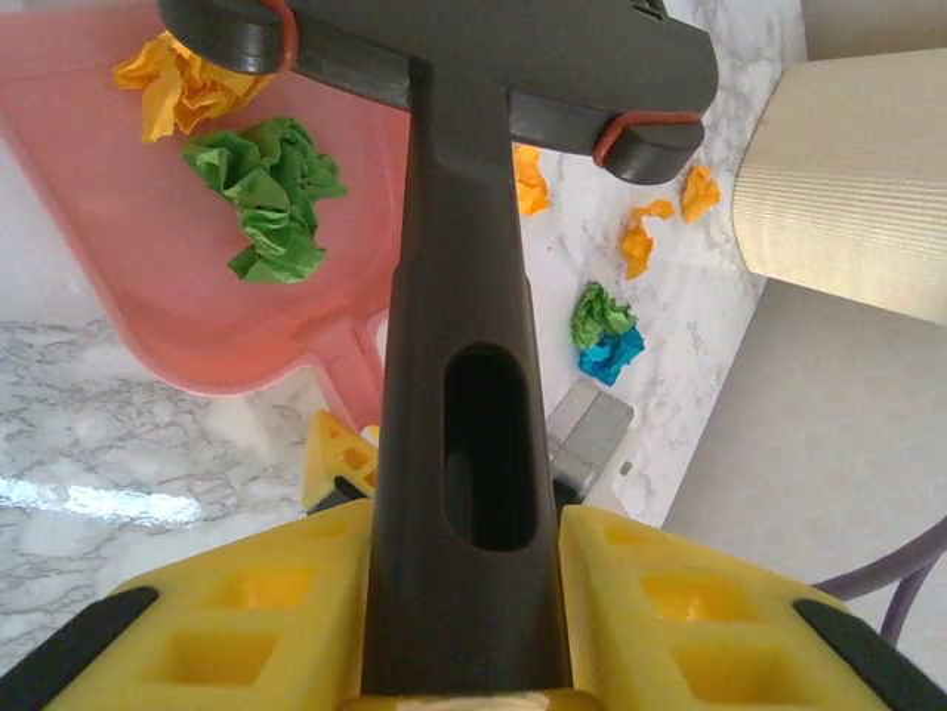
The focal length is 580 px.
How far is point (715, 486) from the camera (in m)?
0.80
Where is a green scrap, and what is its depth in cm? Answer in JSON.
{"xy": [267, 200], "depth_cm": 19.7}
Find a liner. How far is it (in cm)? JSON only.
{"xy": [851, 179], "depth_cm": 52.4}
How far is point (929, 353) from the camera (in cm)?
71.1
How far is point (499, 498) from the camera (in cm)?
8.0
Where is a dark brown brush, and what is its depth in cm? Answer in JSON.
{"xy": [460, 431], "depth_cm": 8.8}
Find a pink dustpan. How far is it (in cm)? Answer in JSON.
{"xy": [162, 296], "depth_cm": 21.3}
